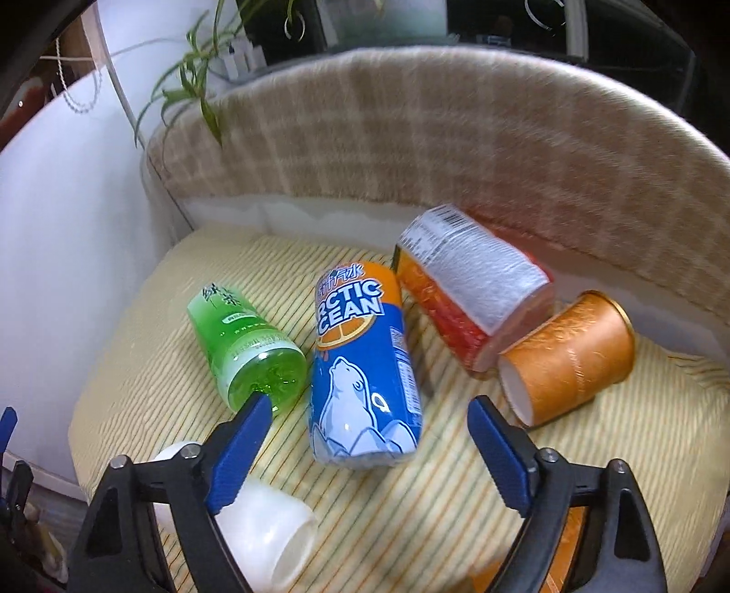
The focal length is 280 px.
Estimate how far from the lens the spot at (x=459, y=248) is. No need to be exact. The depth is 16 cm.
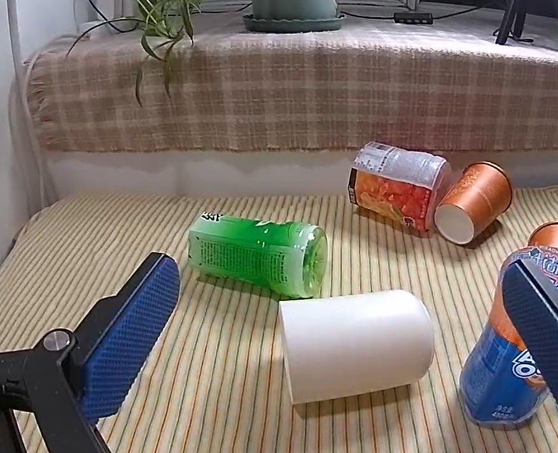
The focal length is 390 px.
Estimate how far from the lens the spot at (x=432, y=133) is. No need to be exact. The depth is 45 cm.
